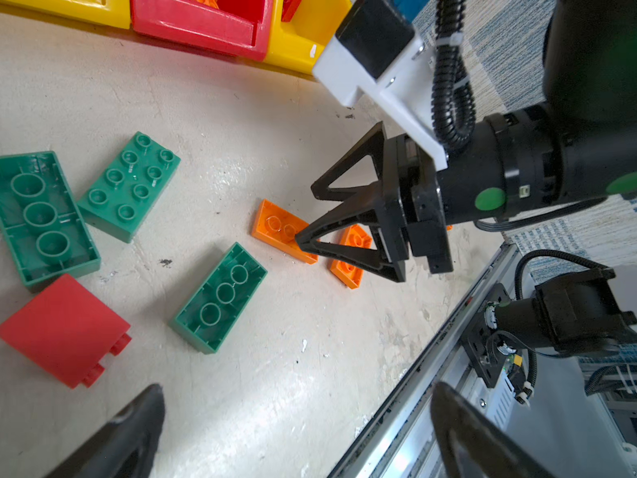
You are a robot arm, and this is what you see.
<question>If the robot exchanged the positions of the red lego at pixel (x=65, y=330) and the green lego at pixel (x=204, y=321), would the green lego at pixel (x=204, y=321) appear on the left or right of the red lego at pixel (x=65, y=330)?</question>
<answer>left</answer>
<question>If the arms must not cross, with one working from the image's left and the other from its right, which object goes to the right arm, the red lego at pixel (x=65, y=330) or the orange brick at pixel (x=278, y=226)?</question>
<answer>the orange brick</answer>
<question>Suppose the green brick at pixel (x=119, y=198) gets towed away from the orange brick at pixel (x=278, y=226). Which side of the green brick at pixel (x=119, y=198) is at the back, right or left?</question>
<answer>right</answer>
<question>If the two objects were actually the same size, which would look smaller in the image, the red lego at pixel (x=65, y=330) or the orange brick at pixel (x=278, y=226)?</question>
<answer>the orange brick</answer>
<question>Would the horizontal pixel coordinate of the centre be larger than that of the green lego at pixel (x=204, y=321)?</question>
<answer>yes</answer>
